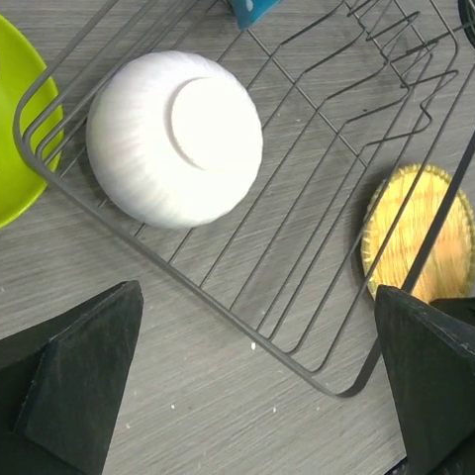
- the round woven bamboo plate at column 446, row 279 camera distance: 48.8 centimetres
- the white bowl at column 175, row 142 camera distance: 24.0 centimetres
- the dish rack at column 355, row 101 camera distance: 43.6 centimetres
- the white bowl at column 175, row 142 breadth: 10.4 centimetres
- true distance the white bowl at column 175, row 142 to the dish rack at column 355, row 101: 25.8 centimetres
